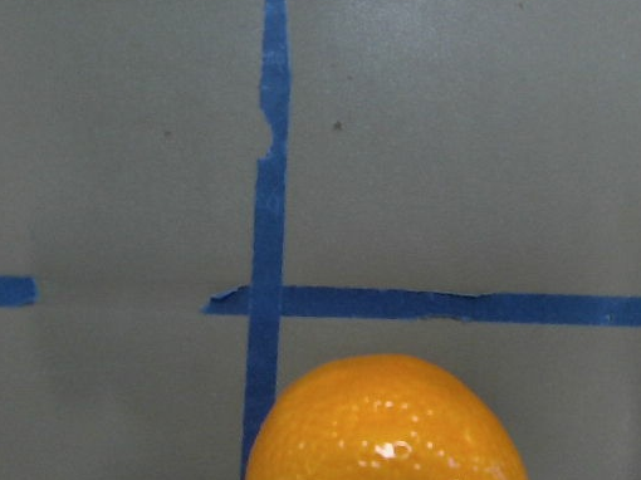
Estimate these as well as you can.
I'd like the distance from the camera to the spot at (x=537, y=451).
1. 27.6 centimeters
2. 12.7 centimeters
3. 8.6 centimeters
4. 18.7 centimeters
4

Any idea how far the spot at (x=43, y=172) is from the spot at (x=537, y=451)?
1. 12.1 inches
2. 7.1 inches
2

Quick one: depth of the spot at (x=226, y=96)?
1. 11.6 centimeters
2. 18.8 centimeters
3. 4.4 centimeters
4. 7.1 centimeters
2

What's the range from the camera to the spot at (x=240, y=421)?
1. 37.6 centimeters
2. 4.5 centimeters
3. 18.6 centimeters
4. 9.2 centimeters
3

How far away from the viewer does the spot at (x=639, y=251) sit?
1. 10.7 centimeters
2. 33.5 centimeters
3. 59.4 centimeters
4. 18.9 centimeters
4

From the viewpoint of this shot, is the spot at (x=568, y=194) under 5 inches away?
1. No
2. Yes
1

